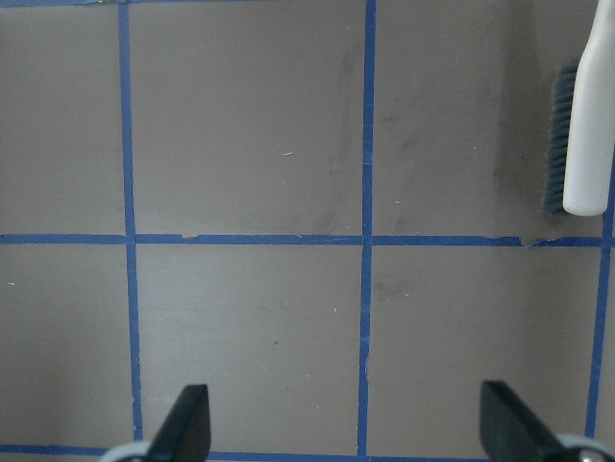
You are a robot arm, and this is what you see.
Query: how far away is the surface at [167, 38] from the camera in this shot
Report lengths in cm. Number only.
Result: 43.8
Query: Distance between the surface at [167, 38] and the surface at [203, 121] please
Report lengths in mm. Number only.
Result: 87
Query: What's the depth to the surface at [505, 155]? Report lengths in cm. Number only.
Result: 43.5
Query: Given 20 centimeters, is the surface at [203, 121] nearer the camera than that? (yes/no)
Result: no
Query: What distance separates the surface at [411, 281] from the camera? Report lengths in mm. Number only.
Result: 455
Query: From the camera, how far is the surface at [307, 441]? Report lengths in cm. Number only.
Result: 48.2
